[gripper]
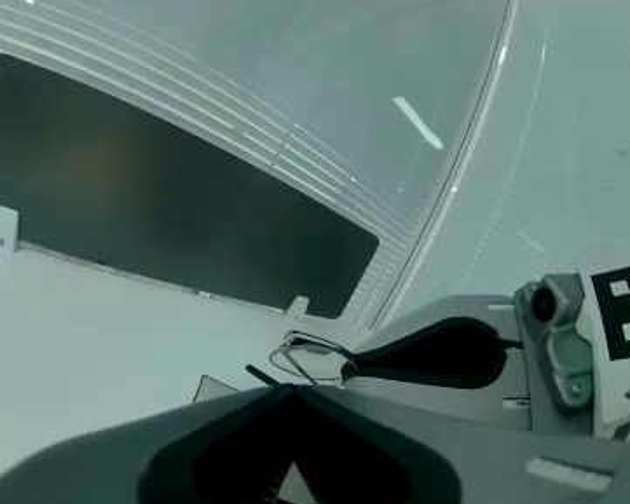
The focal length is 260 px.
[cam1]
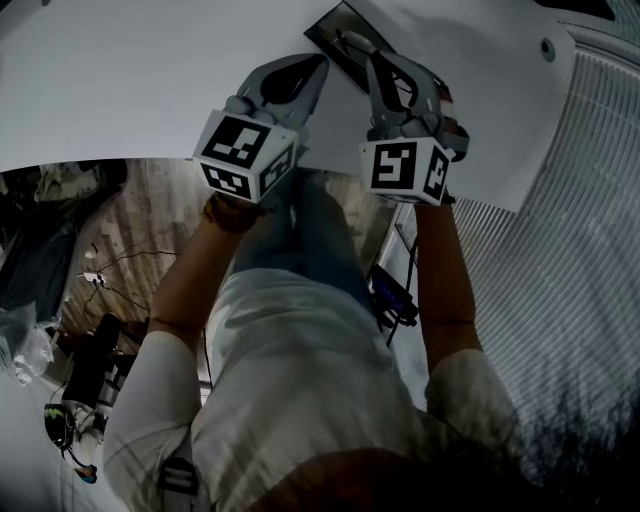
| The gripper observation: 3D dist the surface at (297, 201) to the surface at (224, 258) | 7.2 inches |
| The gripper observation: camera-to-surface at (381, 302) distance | 31.4 inches |
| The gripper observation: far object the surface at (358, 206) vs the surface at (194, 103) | the surface at (358, 206) |
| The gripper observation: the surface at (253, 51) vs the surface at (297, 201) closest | the surface at (253, 51) |
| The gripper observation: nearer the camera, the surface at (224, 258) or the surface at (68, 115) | the surface at (68, 115) |
